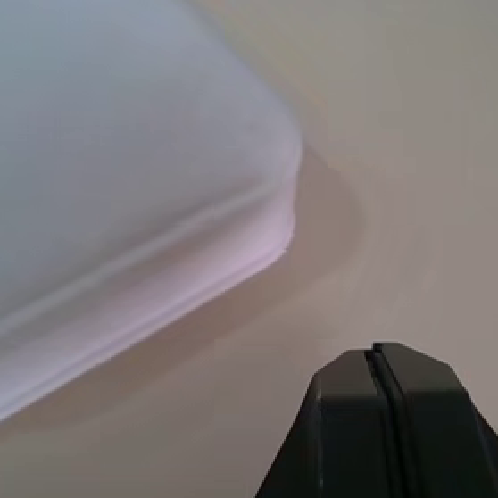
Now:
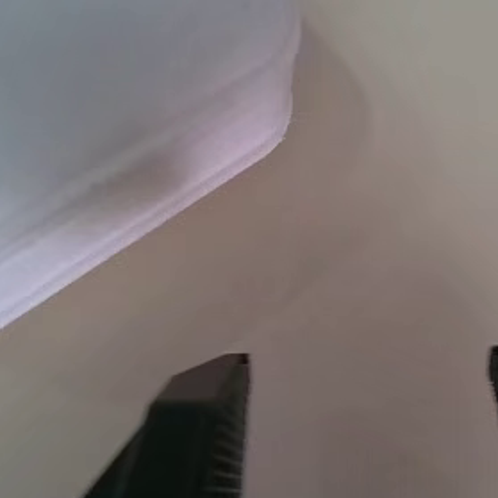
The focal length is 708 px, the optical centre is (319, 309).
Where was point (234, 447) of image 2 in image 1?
on the gripper
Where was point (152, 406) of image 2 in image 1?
on the gripper
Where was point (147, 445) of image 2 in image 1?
on the gripper
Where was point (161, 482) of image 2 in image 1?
on the gripper
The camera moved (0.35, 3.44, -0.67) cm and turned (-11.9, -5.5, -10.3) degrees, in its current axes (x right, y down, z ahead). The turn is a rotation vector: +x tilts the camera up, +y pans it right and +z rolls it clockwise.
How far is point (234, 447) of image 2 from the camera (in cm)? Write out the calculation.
Match in image 1: it moves with the camera, so can't triangulate
Depth by eye ~ 8.1 cm
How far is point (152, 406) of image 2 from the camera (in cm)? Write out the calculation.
Match in image 1: it moves with the camera, so can't triangulate
Depth by eye ~ 7.5 cm
